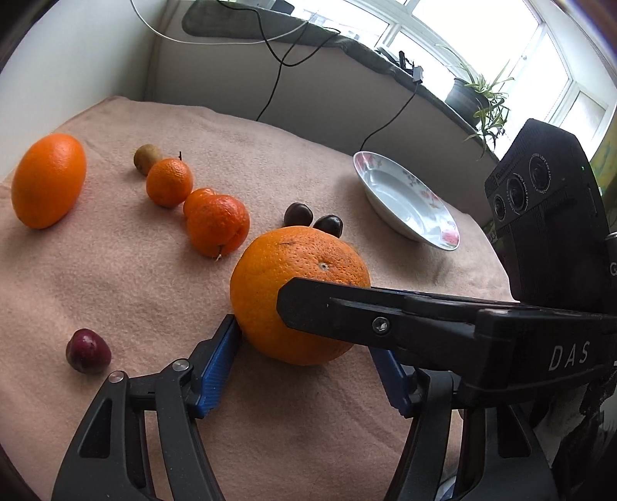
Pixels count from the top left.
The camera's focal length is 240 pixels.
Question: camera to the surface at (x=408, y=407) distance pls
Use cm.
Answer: roughly 6.1 centimeters

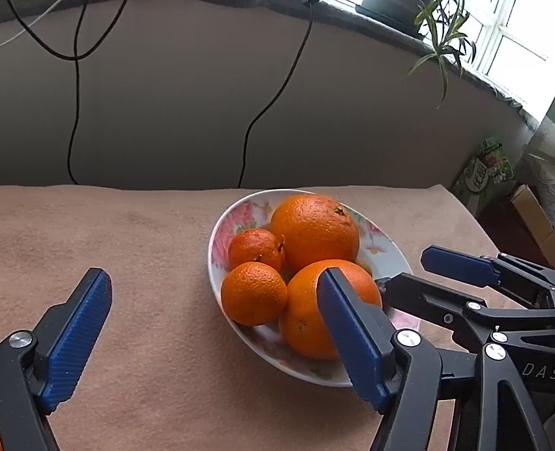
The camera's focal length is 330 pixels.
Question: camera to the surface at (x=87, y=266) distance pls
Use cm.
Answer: roughly 20.3 centimeters

